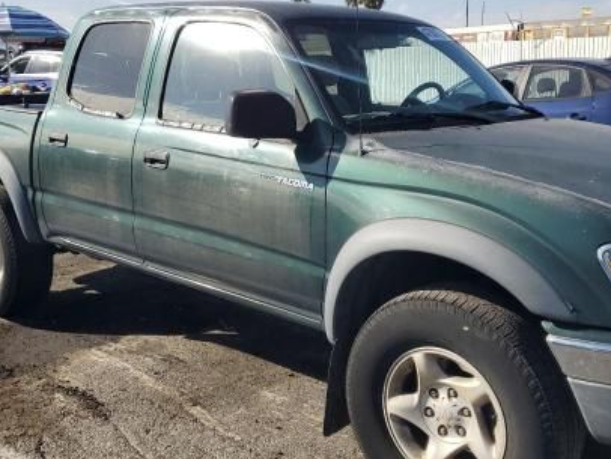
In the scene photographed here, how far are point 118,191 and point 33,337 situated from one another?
4.35ft

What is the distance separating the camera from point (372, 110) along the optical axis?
3.43 metres

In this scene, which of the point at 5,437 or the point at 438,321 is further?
the point at 5,437

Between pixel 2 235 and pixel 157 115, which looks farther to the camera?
pixel 2 235

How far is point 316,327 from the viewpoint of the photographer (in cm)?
336

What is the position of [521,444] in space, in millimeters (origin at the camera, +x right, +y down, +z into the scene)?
(692, 689, 2566)

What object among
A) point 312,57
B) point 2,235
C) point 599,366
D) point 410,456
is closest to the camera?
point 599,366

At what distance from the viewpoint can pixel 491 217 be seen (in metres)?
2.62

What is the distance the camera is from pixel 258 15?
11.9ft

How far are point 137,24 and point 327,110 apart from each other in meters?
1.47

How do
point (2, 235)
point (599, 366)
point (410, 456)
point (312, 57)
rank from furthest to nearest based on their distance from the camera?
point (2, 235) > point (312, 57) > point (410, 456) > point (599, 366)

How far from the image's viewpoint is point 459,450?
112 inches

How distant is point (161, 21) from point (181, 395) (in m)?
1.86

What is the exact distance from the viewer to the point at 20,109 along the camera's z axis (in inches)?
199

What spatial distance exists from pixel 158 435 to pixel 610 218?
2191mm

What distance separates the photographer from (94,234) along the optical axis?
14.3 ft

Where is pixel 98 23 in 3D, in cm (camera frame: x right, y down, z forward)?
(-115, -115, 453)

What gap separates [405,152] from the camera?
301 cm

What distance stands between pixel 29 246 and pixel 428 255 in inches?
115

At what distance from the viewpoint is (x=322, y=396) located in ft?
13.1

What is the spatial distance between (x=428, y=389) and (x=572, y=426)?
0.53 metres

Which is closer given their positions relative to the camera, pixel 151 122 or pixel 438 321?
pixel 438 321

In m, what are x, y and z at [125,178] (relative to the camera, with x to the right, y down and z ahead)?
(-0.89, -0.25, 4.03)
